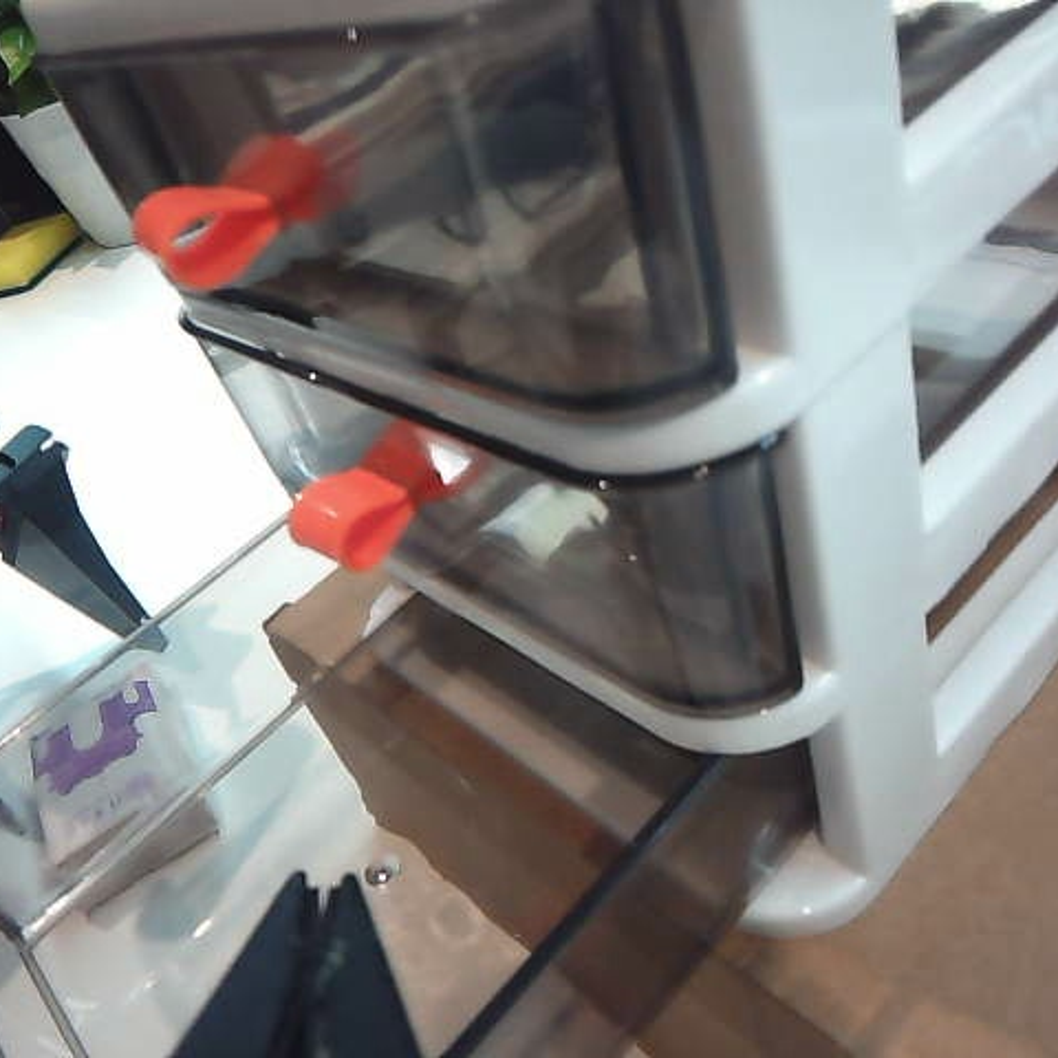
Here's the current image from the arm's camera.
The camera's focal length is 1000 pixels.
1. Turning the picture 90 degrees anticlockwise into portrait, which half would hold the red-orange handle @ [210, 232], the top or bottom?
bottom
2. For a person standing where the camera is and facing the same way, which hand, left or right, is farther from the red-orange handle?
right
